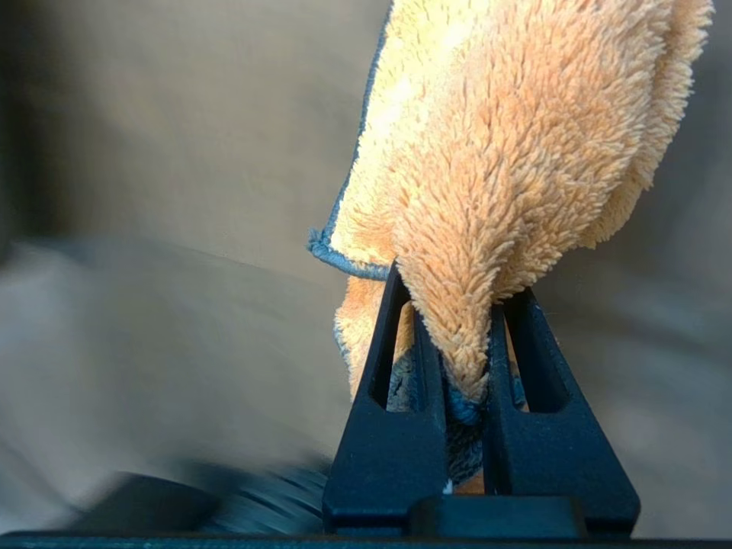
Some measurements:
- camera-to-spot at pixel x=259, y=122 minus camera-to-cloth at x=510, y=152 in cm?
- 15.4 centimetres.
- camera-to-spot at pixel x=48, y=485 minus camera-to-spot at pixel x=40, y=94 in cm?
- 61.2 centimetres.
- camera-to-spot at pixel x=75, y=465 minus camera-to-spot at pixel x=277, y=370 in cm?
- 41.1 centimetres.
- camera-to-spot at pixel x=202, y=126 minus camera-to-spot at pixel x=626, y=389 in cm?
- 6.2 centimetres.
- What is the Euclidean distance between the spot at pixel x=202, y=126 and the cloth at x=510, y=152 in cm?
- 21.6 centimetres.
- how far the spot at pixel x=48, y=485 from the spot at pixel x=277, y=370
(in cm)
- 83.9 centimetres.
